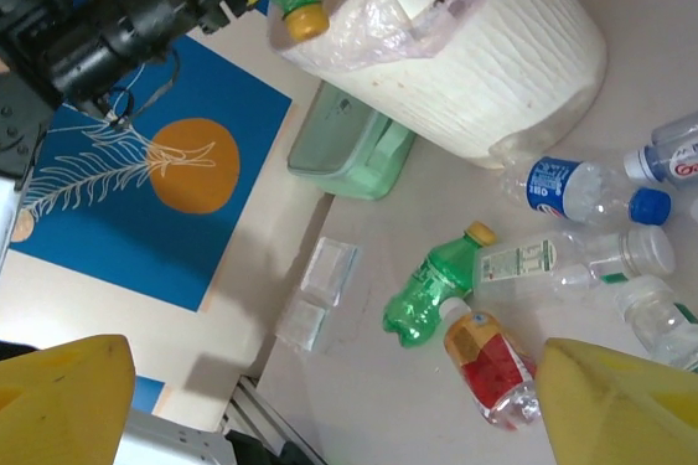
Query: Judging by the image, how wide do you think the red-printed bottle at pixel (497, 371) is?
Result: Just about 5.5 centimetres.
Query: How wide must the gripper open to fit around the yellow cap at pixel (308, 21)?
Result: Close to 3.0 centimetres.
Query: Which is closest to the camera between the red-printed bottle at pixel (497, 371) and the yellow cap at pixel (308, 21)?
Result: The yellow cap is closer to the camera.
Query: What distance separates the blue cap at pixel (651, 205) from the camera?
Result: Maybe 39.5 centimetres.
